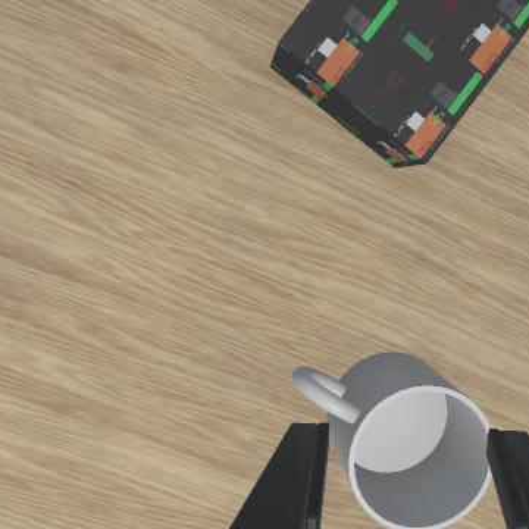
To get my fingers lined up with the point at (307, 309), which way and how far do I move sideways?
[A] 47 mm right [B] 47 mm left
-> B
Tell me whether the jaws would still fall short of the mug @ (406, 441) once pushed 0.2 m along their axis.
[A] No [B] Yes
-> B
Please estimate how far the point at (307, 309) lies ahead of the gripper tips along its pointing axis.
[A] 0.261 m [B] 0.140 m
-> A
